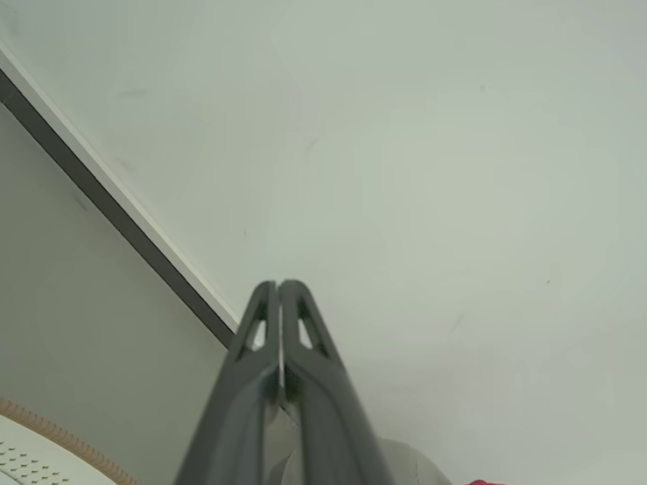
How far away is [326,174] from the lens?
662mm

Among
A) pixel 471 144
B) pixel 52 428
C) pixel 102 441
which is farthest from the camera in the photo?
pixel 471 144

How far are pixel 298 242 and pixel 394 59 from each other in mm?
313

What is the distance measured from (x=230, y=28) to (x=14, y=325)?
473mm

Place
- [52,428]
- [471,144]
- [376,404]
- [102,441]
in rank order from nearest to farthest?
[52,428] < [102,441] < [471,144] < [376,404]

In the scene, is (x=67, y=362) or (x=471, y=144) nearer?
(x=67, y=362)

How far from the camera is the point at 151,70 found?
58.2cm

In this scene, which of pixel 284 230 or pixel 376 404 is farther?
pixel 376 404

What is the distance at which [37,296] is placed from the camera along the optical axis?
531 millimetres

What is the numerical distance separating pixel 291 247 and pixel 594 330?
0.56 metres

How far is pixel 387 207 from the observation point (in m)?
0.69

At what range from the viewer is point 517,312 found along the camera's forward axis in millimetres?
791

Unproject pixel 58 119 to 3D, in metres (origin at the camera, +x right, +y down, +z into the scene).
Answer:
(-0.403, -0.190, 0.612)

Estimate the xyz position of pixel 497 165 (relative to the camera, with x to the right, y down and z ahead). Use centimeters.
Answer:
(24.9, -11.1, 64.9)

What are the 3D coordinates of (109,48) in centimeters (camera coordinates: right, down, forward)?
(-29.6, -27.1, 56.8)

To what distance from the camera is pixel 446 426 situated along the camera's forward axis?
97.0 centimetres

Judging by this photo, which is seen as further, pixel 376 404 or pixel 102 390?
pixel 376 404

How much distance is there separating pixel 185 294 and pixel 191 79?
0.39 metres

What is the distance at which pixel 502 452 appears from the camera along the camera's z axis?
1008 millimetres

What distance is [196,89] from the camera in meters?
0.60

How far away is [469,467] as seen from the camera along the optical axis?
1.05 m

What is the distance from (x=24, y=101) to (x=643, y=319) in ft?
3.54

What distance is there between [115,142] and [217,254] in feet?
0.82
